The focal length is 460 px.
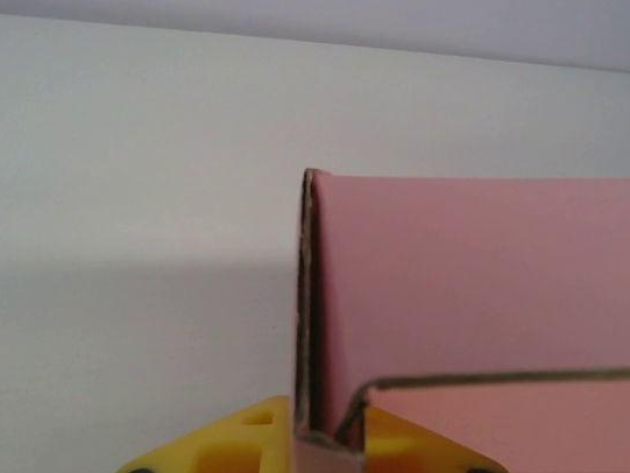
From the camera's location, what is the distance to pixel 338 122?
386 mm

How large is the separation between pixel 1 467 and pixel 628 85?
730 mm

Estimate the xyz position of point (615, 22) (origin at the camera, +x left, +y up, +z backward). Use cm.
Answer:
(-37.8, 26.9, -58.2)

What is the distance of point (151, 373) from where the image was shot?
207 mm

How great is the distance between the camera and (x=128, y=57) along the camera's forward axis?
0.387m

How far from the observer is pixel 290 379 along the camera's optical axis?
0.217 meters

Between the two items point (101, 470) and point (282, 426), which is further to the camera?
point (101, 470)

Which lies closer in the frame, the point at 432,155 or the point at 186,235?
the point at 186,235

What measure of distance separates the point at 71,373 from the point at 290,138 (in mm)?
227

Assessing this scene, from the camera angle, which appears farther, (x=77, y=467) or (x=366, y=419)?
(x=77, y=467)

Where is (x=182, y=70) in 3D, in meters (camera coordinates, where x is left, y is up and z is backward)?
(0.113, 0.141, -0.391)

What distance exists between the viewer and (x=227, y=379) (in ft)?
0.697

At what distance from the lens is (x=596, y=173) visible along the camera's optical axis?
0.421 m

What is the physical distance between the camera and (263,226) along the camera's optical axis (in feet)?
0.936

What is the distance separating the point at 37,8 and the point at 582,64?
64.0 centimetres

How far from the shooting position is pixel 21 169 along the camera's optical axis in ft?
0.903

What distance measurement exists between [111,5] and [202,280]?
34.4 cm
